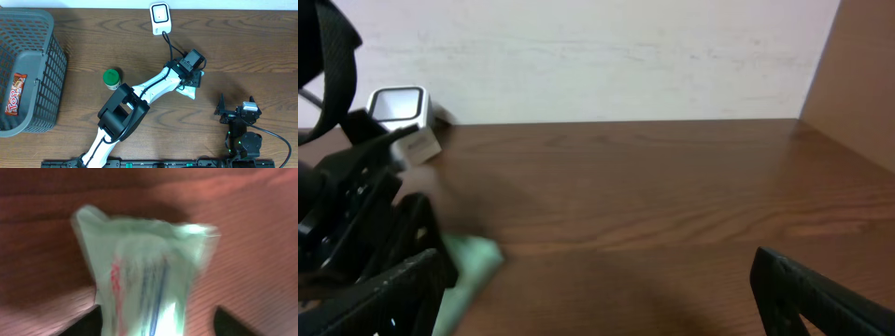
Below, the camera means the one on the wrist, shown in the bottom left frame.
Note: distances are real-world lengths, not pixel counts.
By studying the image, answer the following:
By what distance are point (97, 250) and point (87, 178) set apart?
43 mm

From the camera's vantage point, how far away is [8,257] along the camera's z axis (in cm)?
9.6

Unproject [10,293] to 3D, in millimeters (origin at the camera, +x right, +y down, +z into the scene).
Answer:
(-78, 23, 99)

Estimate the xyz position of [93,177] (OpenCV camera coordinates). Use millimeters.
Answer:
(-33, -44, 104)

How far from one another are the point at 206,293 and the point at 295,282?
0.118 meters

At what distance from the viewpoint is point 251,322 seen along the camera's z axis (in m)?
0.163

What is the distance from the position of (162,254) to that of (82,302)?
61mm

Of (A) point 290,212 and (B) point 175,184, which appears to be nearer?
(B) point 175,184

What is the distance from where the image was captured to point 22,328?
102 millimetres

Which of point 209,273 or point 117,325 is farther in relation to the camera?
point 209,273

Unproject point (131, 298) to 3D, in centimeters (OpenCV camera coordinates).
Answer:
(-1.2, 3.1, 11.7)

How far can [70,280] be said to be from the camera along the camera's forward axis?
10.7 cm

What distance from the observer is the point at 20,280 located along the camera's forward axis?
10.0cm

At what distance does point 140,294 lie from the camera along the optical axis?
118 millimetres

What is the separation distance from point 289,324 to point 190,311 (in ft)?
0.443

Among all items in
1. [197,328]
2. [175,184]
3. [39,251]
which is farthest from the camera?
[197,328]

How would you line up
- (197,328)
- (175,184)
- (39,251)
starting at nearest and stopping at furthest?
1. (39,251)
2. (175,184)
3. (197,328)

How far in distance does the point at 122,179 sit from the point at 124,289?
0.071 metres

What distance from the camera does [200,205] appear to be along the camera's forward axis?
129mm

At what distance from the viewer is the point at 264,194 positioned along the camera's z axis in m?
0.148

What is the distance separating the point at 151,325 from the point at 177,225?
0.242 ft

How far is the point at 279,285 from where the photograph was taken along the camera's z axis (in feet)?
0.559
